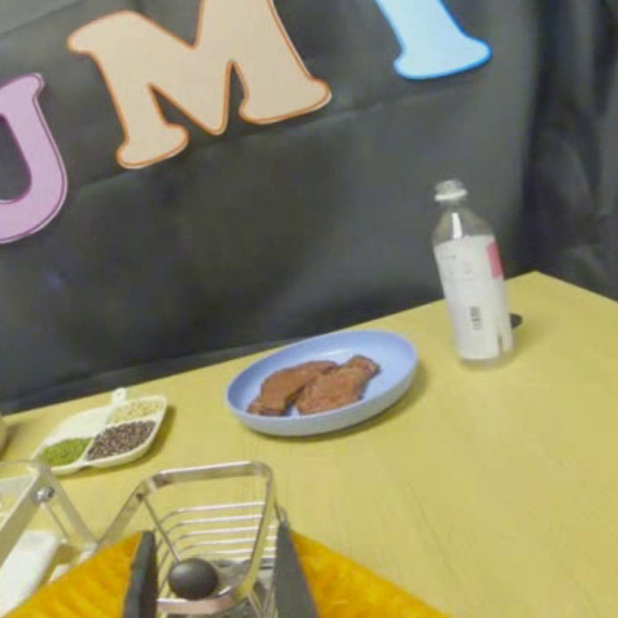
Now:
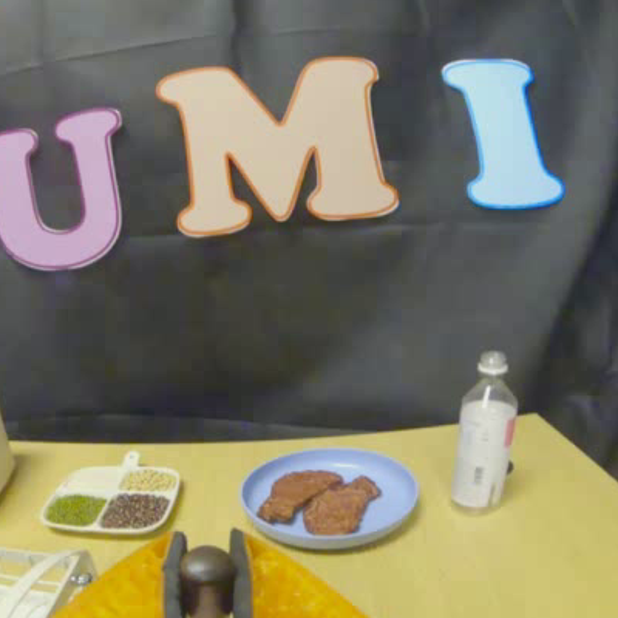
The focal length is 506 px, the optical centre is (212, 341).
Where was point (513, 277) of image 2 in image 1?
[469, 144]
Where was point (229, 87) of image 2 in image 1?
[136, 26]
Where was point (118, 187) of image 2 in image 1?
[56, 144]
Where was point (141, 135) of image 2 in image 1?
[65, 89]
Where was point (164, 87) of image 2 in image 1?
[74, 40]
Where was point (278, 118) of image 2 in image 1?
[190, 42]
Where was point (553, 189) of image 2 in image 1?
[480, 50]
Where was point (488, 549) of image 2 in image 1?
[514, 399]
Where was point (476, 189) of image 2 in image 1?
[403, 65]
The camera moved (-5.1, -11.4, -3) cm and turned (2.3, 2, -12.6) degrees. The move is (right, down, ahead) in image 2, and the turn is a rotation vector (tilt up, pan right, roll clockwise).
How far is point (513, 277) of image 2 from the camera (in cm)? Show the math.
Same point in image 1: (469, 144)
Lens distortion: too large to triangulate
Depth by eye ≈ 72.7 cm
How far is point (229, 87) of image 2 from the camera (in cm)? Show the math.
Same point in image 1: (136, 26)
Lens distortion: too large to triangulate
Depth by eye ≈ 75.6 cm
